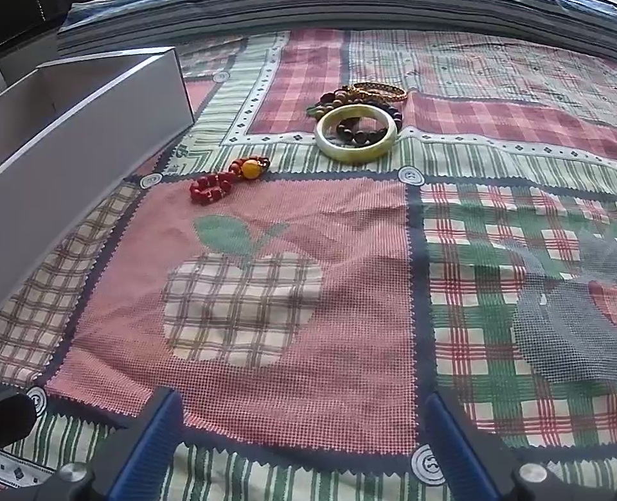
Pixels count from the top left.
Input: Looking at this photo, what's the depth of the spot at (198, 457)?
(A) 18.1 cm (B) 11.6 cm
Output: (A) 18.1 cm
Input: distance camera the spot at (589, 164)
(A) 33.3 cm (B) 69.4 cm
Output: (A) 33.3 cm
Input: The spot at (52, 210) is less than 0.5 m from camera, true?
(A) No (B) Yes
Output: (B) Yes
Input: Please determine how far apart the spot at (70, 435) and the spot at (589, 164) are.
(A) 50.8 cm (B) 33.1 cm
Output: (A) 50.8 cm
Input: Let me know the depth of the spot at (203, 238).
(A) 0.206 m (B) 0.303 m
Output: (B) 0.303 m
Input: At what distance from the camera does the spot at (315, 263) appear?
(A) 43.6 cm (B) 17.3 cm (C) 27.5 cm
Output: (C) 27.5 cm
